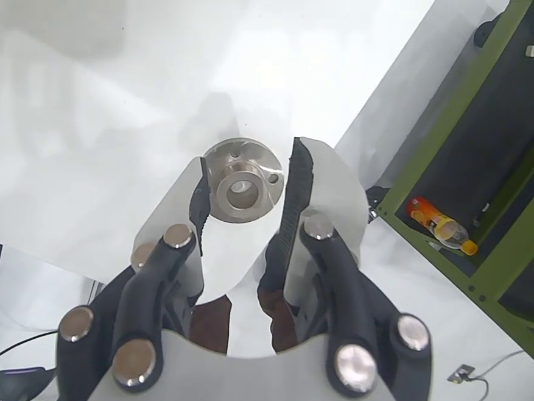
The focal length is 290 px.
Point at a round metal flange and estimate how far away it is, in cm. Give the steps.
Pixel: (245, 172)
Endpoints: (241, 138), (249, 221)
Span in the image = sqrt((249 - 241)^2 + (221 - 138)^2) = 83 px
Physical span ≈ 5.0 cm
Distance = focal length * physical span / span in the image = 290 * 5.0 / 83 = 17.5 cm
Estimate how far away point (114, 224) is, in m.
0.190
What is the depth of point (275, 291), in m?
0.880
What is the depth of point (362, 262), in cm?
102.7
